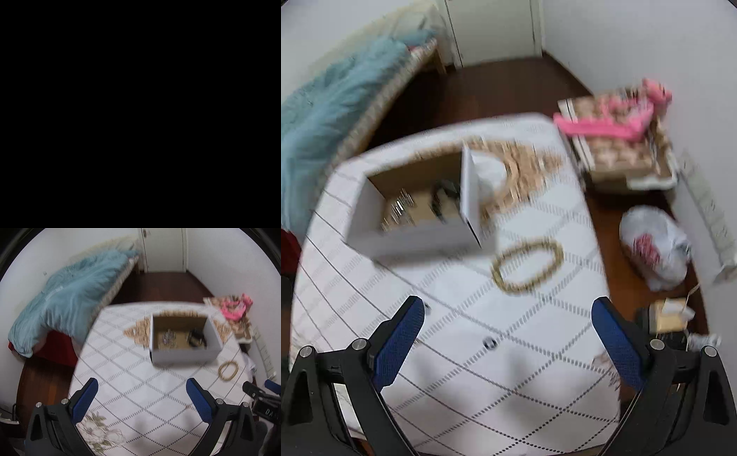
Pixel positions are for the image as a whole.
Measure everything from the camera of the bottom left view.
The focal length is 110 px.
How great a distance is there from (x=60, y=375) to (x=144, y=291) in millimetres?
1456

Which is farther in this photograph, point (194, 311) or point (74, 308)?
point (194, 311)

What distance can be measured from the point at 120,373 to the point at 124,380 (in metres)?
0.02

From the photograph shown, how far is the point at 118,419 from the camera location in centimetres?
21.4

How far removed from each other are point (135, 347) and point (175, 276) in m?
2.07

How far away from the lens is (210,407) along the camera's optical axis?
0.06 metres

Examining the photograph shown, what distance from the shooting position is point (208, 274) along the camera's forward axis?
1.03 meters

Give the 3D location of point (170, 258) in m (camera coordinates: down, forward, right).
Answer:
(-1.846, 1.595, 0.599)

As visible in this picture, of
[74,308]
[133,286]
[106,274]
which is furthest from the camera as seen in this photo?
[133,286]

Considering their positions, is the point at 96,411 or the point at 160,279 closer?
the point at 96,411

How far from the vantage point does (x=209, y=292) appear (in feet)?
3.79

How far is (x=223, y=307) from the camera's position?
0.69 metres

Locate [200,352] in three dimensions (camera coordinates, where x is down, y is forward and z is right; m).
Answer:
(0.011, 0.222, 0.137)

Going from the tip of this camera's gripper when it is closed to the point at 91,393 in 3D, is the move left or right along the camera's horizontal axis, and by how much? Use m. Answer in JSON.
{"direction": "left", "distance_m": 0.049}

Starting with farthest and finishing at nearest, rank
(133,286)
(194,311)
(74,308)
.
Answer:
(133,286), (194,311), (74,308)

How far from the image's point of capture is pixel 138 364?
292mm

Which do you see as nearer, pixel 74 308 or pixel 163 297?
pixel 74 308

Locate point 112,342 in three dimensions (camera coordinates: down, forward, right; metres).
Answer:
(-0.016, 0.348, -0.094)

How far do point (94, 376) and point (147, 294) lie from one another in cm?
131.5

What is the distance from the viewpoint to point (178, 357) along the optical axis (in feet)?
0.81

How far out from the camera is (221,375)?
23.0 centimetres

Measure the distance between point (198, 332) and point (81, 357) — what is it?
385 millimetres

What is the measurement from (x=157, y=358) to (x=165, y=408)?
123 millimetres

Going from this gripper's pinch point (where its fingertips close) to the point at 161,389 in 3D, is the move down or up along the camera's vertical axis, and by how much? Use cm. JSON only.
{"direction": "down", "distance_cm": 6.8}

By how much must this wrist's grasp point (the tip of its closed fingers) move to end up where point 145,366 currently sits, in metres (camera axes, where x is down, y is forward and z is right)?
(0.016, 0.157, 0.011)

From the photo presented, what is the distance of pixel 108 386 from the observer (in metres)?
0.27

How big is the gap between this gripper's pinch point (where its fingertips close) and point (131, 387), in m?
0.14
